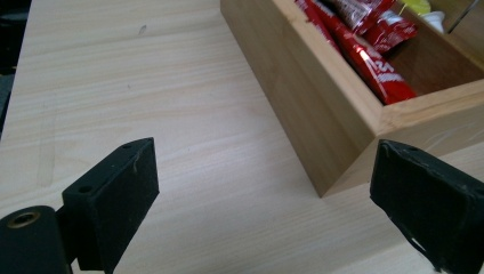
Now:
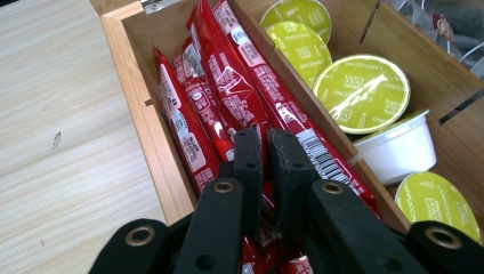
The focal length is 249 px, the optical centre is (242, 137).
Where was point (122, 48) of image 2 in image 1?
out of view
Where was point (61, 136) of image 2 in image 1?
[146, 28]
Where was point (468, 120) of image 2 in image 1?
[470, 21]
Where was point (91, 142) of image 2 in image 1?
[172, 34]
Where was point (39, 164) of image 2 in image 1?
[127, 41]
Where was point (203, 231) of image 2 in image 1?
on the gripper
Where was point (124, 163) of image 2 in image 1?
[200, 50]
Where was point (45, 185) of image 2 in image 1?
[131, 54]
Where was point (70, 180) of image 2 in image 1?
[153, 54]
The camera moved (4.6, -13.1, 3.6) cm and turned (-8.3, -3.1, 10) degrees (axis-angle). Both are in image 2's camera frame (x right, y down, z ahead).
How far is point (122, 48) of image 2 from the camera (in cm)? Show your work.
Same point in image 1: out of view, so can't triangulate
Depth ≈ 14.1 cm
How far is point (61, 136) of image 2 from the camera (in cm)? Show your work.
Same point in image 1: (146, 28)
Lens distortion: small
Corrected for the turn = (146, 28) rotated by (8.3, 3.1, -10) degrees = (133, 4)
Disparity in y = 4 - 136 = -132 px
Pixels from centre = 4 - 137 = -133 px
Depth = (focal length · move down - pixels from centre · move ahead) / disparity = (249 · (-13.1) - (-133) · 3.6) / (-132) = (-3261.9 - (-478.8)) / (-132) = -2783.1 / (-132) = 21.1 cm
